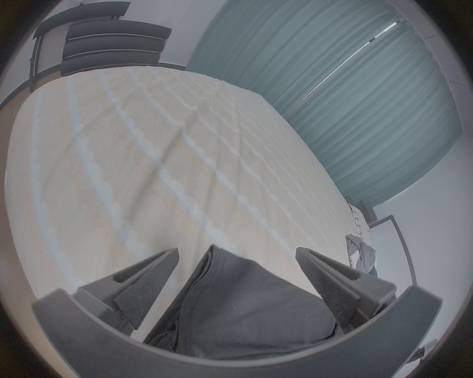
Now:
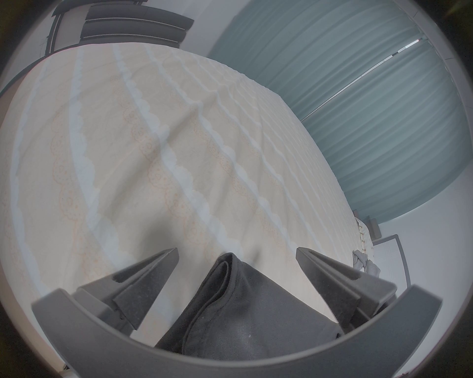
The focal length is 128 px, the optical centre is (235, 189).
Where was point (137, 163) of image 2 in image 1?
[142, 181]
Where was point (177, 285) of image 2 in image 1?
[179, 263]
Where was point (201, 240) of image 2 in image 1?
[194, 231]
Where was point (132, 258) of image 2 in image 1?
[148, 248]
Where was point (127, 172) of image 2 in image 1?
[136, 189]
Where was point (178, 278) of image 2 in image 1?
[180, 258]
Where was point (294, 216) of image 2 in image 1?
[273, 208]
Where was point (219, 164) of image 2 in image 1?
[203, 174]
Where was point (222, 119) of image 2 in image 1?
[203, 134]
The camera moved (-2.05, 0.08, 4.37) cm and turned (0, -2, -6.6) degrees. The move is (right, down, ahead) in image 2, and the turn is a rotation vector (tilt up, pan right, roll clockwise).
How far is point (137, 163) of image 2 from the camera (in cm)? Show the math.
In image 1: (142, 181)
Lens distortion: too large to triangulate
Depth by eye ≈ 9.0 cm
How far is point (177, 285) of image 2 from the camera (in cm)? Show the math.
In image 1: (179, 263)
Lens distortion: too large to triangulate
Depth by eye ≈ 7.5 cm
